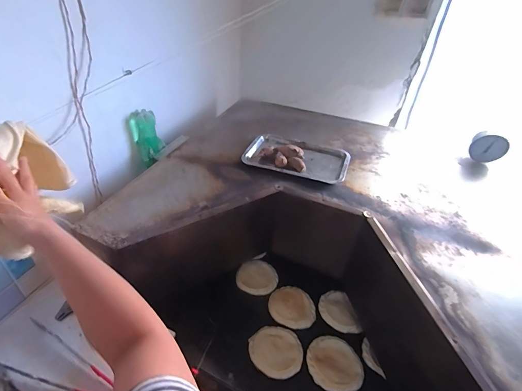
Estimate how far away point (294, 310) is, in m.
0.878
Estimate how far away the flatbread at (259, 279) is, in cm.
97.3
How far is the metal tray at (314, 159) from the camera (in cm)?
95.2
